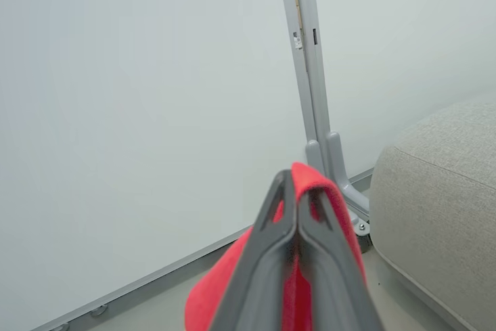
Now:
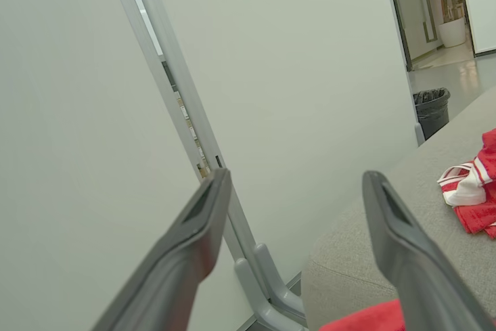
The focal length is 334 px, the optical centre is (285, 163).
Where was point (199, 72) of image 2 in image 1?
out of view
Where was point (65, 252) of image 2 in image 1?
[160, 85]
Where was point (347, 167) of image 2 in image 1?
[441, 82]
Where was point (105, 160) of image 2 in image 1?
[208, 4]
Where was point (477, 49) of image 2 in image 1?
out of view
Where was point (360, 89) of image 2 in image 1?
out of view
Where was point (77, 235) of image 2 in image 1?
[172, 72]
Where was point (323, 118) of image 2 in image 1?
[433, 19]
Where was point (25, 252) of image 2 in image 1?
[126, 75]
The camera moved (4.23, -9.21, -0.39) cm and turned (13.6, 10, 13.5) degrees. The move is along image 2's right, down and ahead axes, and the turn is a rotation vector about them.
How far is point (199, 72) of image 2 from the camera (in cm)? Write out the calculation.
In image 1: out of view, so can't triangulate
Estimated depth ≈ 77.1 cm
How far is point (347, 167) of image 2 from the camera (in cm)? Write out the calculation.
In image 1: (441, 82)
Lens distortion: small
Corrected for the turn = (441, 82) rotated by (-13.6, -10, -13.5) degrees = (359, 140)
Disparity in y = 140 − 167 = -27 px
Pixels from centre = 140 − 163 = -23 px
Depth = (focal length × move down − pixels from centre × move ahead) / disparity = (334 × (-9.21) − (-23) × (-0.39)) / (-27) = (-3076.14 − 8.97) / (-27) = -3085.11 / (-27) = 114.3 cm
